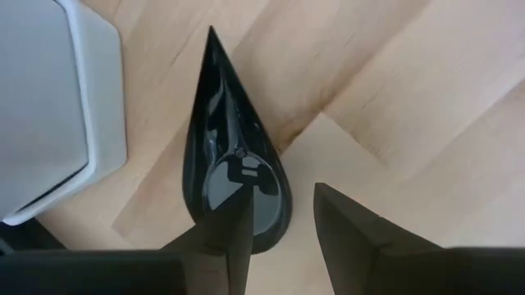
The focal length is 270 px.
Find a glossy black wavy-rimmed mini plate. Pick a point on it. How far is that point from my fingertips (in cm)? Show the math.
Where the fingertips would meet: pixel (286, 194), depth: about 10.9 cm
Glossy black wavy-rimmed mini plate: pixel (232, 161), depth: about 10.1 cm
Forward = object depth - fingertip depth = 10.1 - 10.9 = -0.8 cm
Right of the fingertips: about -2.1 cm
Down from the fingertips: about -1.4 cm
Distance = sqrt(forward^2 + right^2 + down^2) = sqrt((-0.8)^2 + (-2.1)^2 + (-1.4)^2) = 2.6 cm
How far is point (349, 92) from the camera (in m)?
0.106
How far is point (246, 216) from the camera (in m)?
0.080
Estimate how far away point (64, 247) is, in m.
0.154
